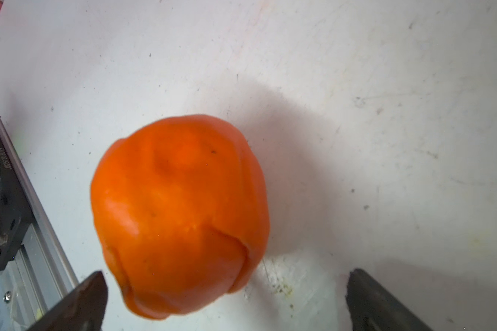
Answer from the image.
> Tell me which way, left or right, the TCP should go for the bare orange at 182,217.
Left.
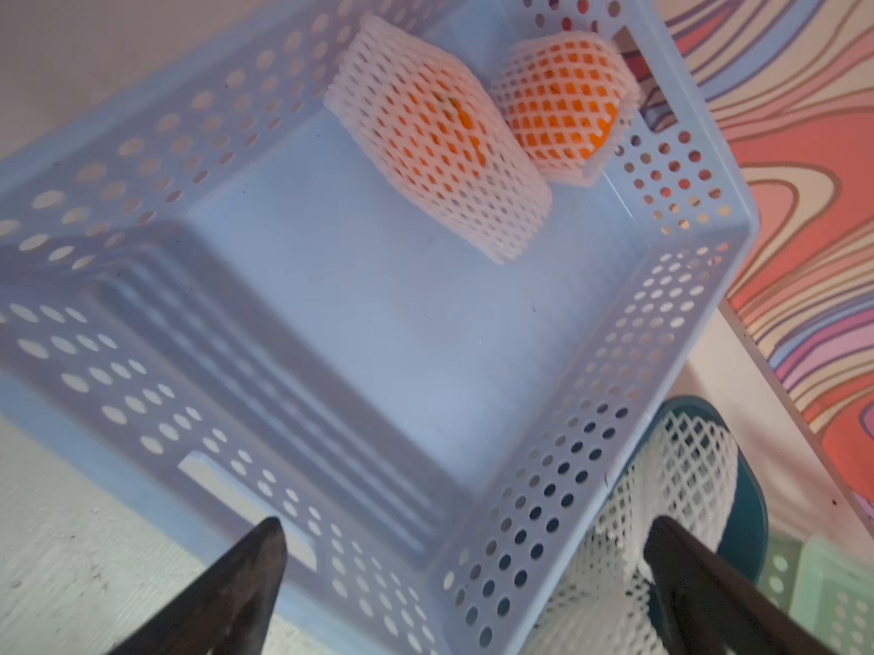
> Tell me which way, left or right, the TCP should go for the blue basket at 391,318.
Left.
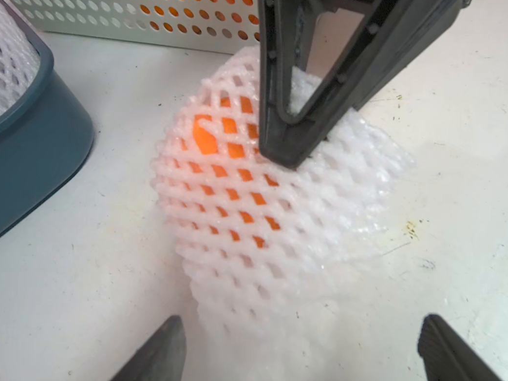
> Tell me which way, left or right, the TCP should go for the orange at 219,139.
Left.
